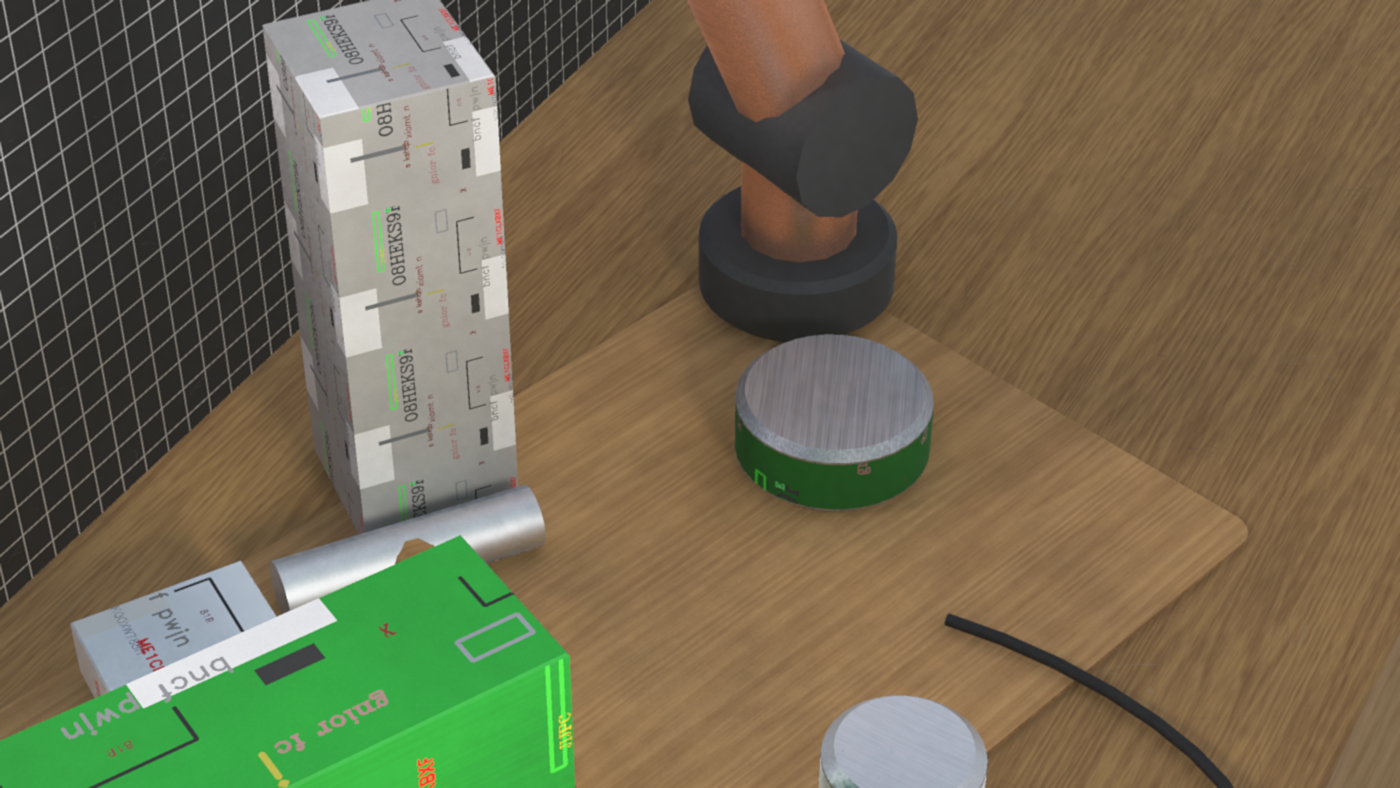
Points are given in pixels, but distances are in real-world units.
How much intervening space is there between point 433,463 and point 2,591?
50.2 cm

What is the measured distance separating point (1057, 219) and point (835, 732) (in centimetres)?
49.9

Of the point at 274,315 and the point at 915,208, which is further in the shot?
the point at 274,315

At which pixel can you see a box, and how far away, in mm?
(396,254), 999 mm

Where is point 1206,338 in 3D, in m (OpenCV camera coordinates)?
(0.234, -0.026, 1.200)

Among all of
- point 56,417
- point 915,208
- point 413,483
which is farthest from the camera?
point 56,417

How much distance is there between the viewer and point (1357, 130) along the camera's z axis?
1.332 meters

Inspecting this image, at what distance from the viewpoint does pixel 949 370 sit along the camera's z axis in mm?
1178

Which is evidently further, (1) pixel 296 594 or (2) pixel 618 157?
(2) pixel 618 157

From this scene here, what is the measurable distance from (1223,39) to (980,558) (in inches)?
17.31

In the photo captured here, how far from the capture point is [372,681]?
0.717 meters

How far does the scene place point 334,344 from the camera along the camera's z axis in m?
1.033

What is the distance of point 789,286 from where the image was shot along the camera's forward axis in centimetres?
117.1

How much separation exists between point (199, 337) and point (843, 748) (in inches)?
33.05

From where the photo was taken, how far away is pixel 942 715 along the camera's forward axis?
0.836 meters

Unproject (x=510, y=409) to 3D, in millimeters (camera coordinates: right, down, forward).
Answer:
(-78, 6, 1072)

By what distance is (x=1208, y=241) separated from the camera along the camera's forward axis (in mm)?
1258

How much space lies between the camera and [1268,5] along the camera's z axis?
1.425m
